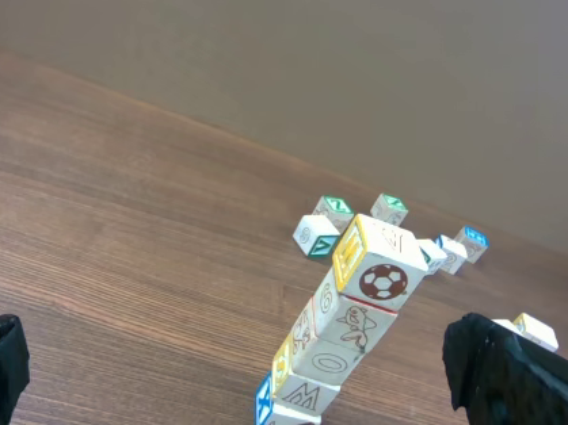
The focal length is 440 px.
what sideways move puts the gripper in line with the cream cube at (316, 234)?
Right: 7.1 cm
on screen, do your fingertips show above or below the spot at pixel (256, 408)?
Above
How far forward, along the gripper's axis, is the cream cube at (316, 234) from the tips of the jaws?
29.1 cm
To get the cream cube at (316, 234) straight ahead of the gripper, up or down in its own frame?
Down
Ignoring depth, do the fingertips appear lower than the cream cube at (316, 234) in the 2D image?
Yes
